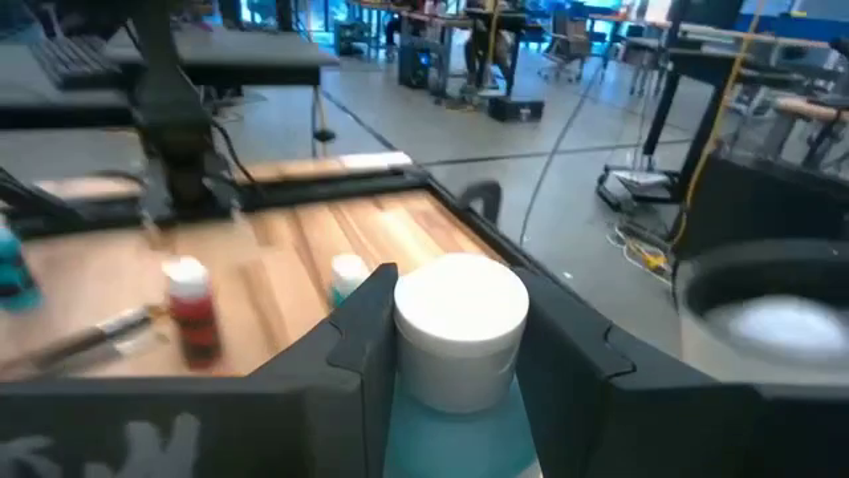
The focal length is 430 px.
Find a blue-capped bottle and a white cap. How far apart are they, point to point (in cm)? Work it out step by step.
Blue-capped bottle: pixel (21, 283), depth ≈ 40.4 cm
White cap: pixel (187, 274), depth ≈ 33.4 cm
Offset across the image ≈ 19.8 cm
Depth offset = 40.4 - 33.4 = 7.0 cm
Distance = sqrt(offset across the image^2 + depth offset^2) = sqrt(19.8^2 + 7.0^2) = 21.0 cm
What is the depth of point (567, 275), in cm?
209.4
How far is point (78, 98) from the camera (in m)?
0.799
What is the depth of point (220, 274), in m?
0.493
